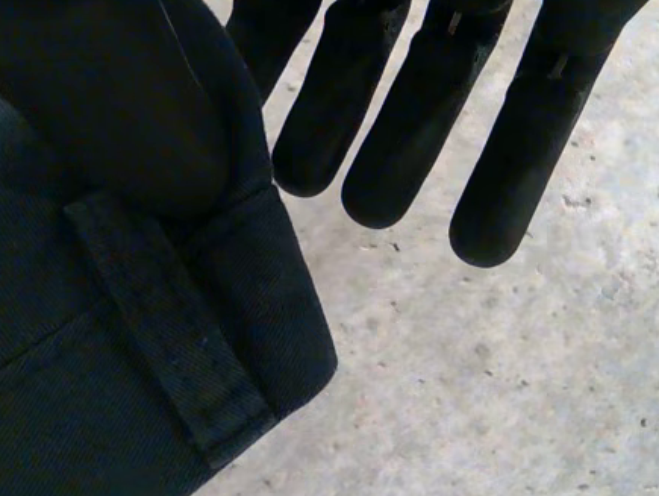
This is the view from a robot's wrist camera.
<question>Could you estimate how far point (487, 460) is from the camera in inches? Tell me briefly.</question>
<answer>From where the picture was taken, point (487, 460) is about 21.3 in away.</answer>
<question>Could you estimate how far point (368, 384) is from the camera in inches? Tell me briefly.</question>
<answer>From where the picture was taken, point (368, 384) is about 22.7 in away.</answer>
<question>Could you estimate how far point (606, 461) is from the camera in inches? Tell me briefly.</question>
<answer>From where the picture was taken, point (606, 461) is about 20.4 in away.</answer>
<question>Could you estimate how far point (429, 246) is from the camera in inches? Tell me briefly.</question>
<answer>From where the picture was taken, point (429, 246) is about 23.2 in away.</answer>
<question>Could you estimate how far point (638, 375) is from the camera in inches? Tell me briefly.</question>
<answer>From where the picture was taken, point (638, 375) is about 20.7 in away.</answer>
